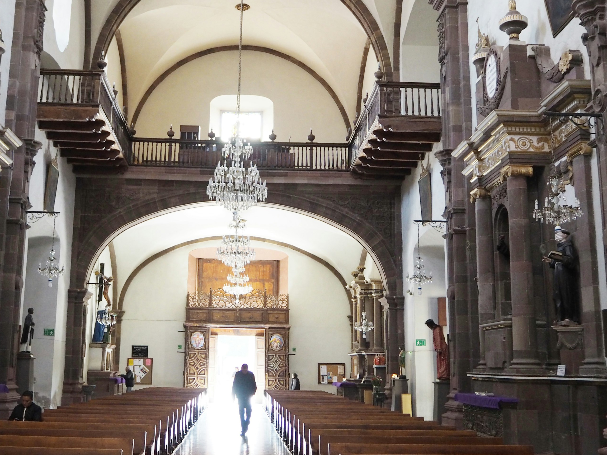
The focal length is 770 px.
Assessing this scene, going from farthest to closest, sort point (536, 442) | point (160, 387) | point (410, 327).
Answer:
1. point (160, 387)
2. point (410, 327)
3. point (536, 442)

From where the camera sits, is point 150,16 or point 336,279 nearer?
point 150,16

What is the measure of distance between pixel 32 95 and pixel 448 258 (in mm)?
7908

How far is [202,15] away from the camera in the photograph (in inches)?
902

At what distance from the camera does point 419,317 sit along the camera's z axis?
1879 centimetres

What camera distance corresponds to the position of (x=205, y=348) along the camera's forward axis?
29857 millimetres

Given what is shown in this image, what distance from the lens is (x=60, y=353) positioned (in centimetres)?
1844

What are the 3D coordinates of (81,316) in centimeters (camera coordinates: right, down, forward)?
(-563, 225, 1925)

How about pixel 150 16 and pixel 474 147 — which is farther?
pixel 150 16

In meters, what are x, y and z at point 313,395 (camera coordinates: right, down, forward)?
(0.23, 4.13, 19.01)

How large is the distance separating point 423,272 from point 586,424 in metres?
10.0

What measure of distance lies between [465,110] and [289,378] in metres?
18.4

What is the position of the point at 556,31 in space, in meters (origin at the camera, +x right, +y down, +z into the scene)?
(3.24, -2.53, 10.11)

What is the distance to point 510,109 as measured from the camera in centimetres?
1045

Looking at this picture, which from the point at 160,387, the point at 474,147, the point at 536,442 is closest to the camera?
the point at 536,442

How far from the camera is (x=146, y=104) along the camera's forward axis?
2476 cm

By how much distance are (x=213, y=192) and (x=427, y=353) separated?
6.52 meters

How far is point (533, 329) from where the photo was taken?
402 inches

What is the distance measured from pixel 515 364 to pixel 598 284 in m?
1.65

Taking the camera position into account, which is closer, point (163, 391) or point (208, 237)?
point (163, 391)

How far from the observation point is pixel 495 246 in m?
11.7

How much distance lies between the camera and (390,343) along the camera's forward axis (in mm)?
20045

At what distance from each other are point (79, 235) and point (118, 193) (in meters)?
1.46
